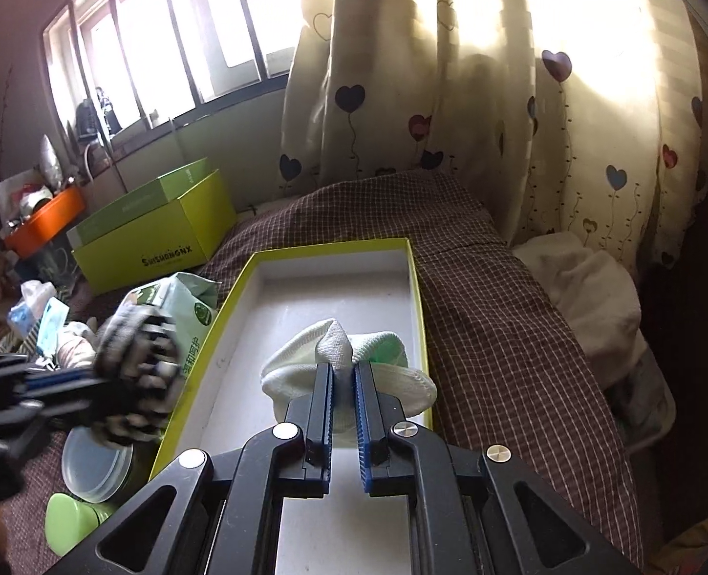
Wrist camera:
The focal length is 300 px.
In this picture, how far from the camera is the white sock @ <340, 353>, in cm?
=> 12.4 centimeters
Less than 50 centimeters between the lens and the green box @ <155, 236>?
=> yep
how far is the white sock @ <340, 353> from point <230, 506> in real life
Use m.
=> 0.081 meters
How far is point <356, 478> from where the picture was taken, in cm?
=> 14.6 centimeters
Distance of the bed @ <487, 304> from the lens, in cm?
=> 23.1 centimeters
